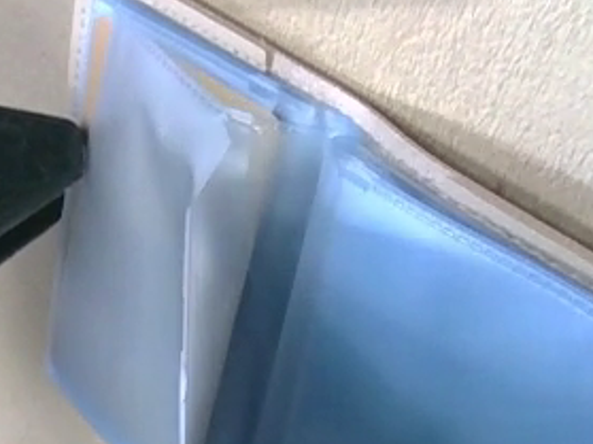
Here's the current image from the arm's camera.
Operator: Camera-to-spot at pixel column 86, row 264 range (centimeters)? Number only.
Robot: 20.5
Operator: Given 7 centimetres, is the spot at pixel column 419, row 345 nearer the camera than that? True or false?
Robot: false
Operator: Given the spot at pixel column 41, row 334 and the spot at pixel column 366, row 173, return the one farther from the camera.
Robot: spot at pixel column 41, row 334
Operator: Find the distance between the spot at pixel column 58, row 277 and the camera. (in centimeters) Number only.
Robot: 21.7
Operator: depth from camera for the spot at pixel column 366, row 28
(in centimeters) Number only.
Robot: 14.6
